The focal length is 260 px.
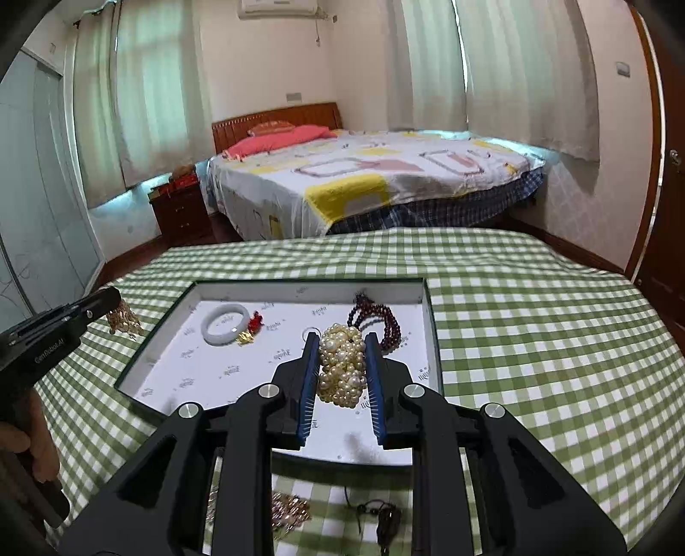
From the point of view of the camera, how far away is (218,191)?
5.559 feet

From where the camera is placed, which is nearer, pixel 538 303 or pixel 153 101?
pixel 538 303

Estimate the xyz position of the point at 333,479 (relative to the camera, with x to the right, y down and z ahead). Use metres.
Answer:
(-0.007, 0.156, 0.156)

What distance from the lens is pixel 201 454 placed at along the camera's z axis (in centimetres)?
5.0

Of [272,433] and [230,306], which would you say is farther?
[230,306]

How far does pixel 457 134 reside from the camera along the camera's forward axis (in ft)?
5.04

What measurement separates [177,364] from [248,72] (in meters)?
2.81

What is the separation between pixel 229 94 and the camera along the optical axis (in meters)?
1.95

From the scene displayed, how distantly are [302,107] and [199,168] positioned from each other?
1230mm

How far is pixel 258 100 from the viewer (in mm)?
2138

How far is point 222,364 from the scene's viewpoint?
26.3 centimetres

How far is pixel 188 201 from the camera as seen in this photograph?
6.053 feet

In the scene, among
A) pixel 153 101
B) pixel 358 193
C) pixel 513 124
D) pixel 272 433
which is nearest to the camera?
pixel 272 433

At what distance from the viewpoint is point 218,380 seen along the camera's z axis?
245 millimetres

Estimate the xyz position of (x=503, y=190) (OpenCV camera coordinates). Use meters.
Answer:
(0.710, -0.373, 0.961)

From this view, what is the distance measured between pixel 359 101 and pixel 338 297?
2658mm

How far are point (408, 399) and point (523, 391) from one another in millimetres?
207

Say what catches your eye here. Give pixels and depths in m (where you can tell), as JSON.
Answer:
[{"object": "pale white bangle", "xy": [225, 324]}, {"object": "tray", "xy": [424, 317]}, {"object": "tablecloth", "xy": [535, 325], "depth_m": 0.250}]
